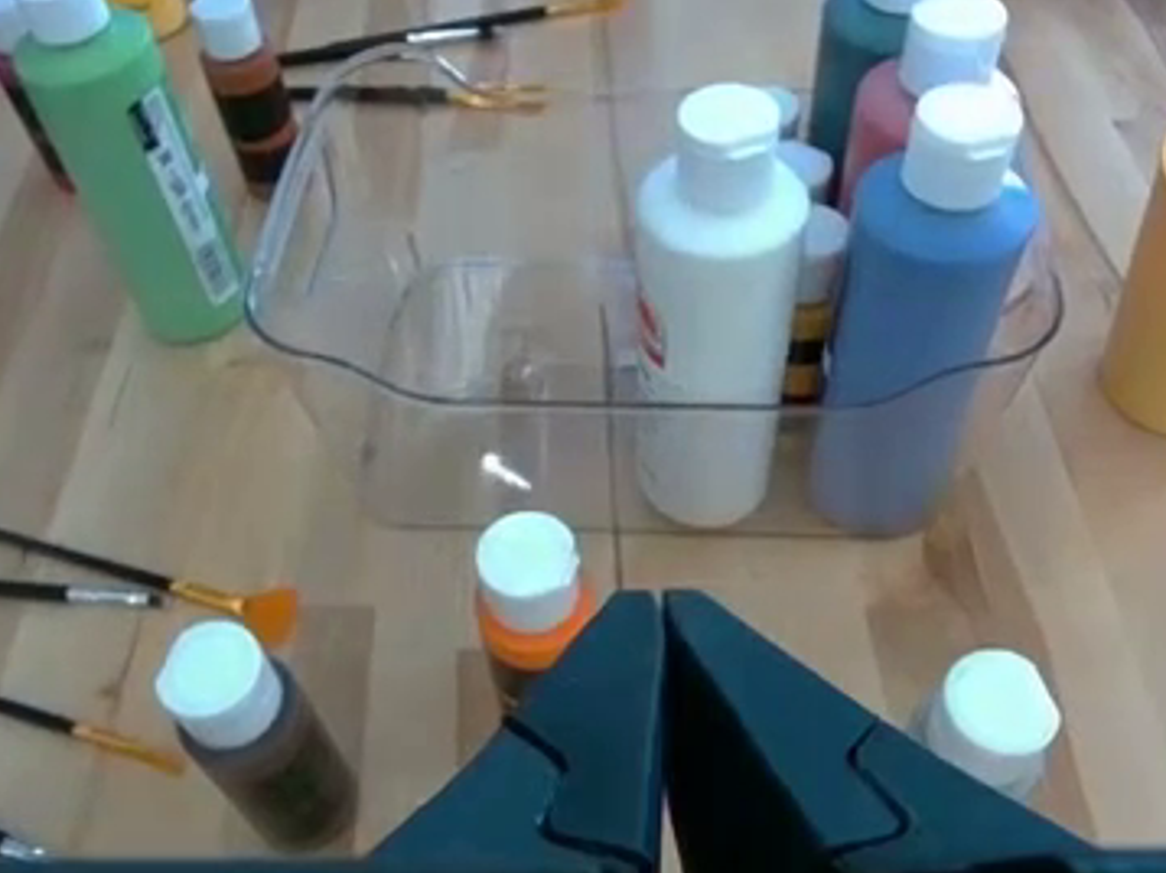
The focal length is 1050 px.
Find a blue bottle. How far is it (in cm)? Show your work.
Pixel: (942, 210)
Opposite edges: (846, 282), (993, 333)
Apparent span = √((993 - 846)² + (333 - 282)²) = 156 px
Actual span ≈ 4.4 cm
Depth = focal length · actual span / apparent span = 1050 · 4.4 / 156 = 29.6 cm
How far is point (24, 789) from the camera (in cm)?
35.0
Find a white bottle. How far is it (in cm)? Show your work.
Pixel: (724, 197)
Opposite edges: (643, 306), (793, 306)
Apparent span = 793 - 643 = 150 px
Actual span ≈ 4.4 cm
Depth = focal length · actual span / apparent span = 1050 · 4.4 / 150 = 30.8 cm
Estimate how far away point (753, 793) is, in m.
0.073
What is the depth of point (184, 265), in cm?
43.6
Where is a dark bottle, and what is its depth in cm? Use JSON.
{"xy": [252, 734], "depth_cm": 26.7}
